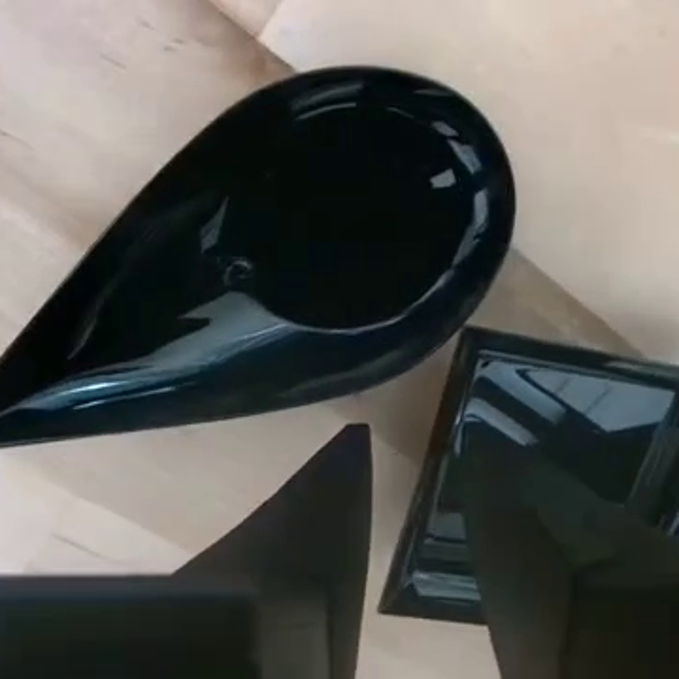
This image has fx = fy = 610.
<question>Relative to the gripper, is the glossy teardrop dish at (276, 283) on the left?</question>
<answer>Yes</answer>
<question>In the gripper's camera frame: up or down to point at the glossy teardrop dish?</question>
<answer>Up</answer>
